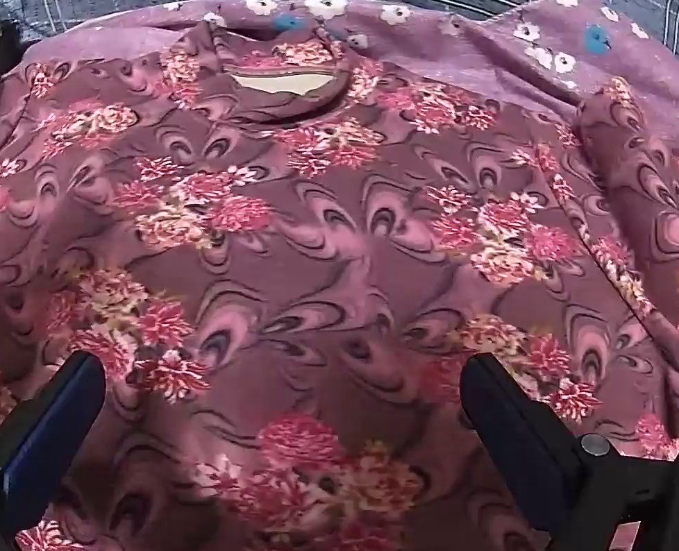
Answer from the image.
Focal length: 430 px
Prompt: What's the distance to point 628,348 from the camera position?
Response: 17.2 centimetres.

Prompt: Judging from the image, how far is point 252,342 from point 211,343?
Response: 1.5 centimetres.

Prompt: So how far away from us is point 82,125 in this picture?
Response: 20.9 centimetres.

Prompt: Distance of point 82,125 relative to point 357,150?
Response: 16.6 centimetres.

Prompt: closer one? point 357,150 / point 252,342
Response: Point 252,342.

Prompt: I want to know how far point 211,343 is from the camera.
Response: 15.0 centimetres.

Prompt: distance from camera to point 108,71?
Response: 23.0 centimetres.

